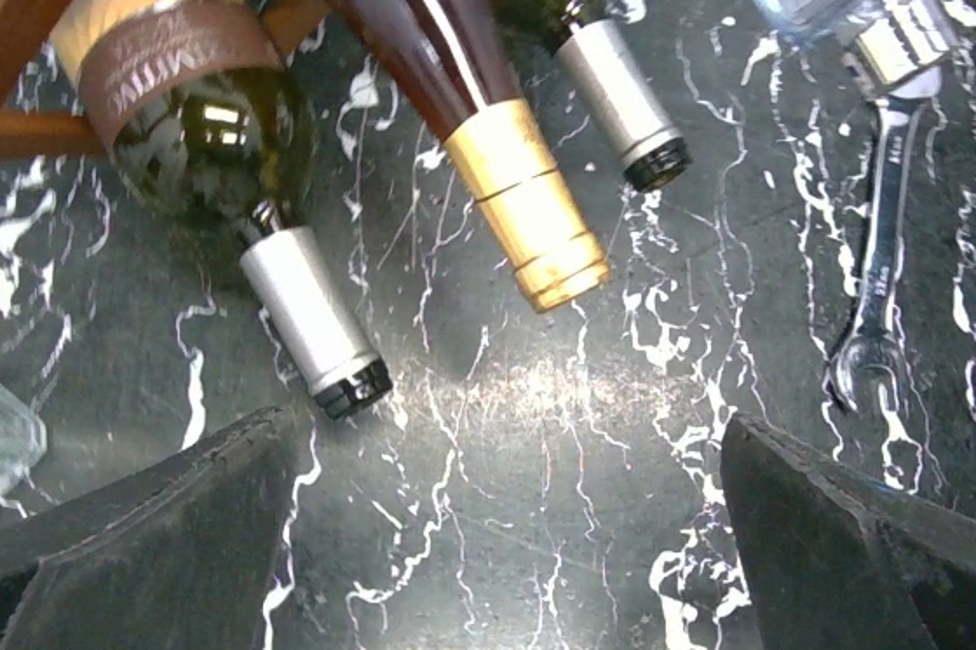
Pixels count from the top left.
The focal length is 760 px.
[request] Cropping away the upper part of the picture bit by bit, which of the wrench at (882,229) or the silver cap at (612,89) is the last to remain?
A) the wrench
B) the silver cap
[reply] A
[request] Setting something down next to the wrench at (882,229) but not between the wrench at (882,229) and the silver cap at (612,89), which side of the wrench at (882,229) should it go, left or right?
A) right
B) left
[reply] A
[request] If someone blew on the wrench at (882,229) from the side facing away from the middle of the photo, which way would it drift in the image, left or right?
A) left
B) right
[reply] A
